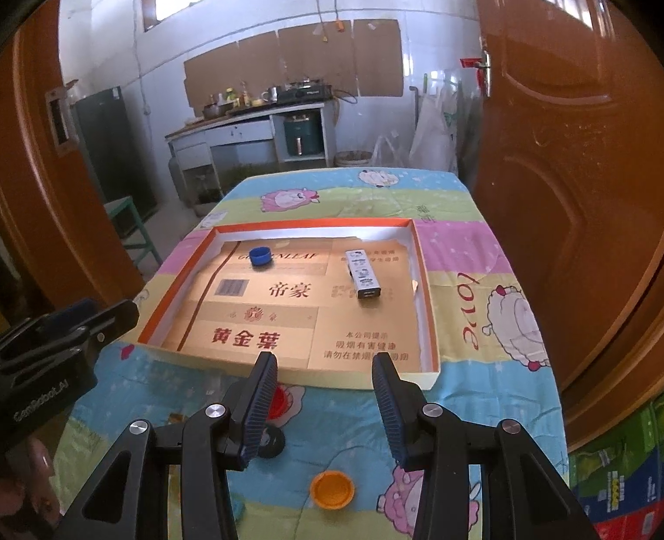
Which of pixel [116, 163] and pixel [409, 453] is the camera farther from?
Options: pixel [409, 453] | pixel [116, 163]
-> pixel [116, 163]
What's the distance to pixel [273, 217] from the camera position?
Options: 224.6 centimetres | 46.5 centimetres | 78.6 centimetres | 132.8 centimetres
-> 46.5 centimetres
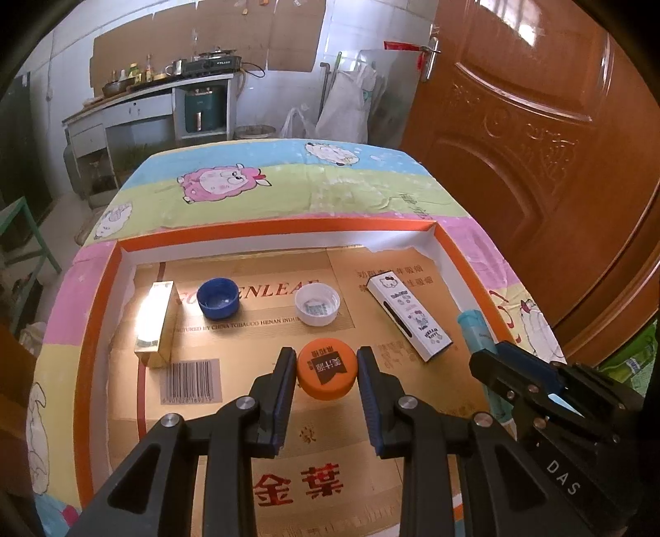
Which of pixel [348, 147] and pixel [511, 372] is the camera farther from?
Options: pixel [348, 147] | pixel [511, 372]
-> pixel [348, 147]
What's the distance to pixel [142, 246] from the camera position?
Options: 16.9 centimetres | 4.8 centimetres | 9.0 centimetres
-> 16.9 centimetres
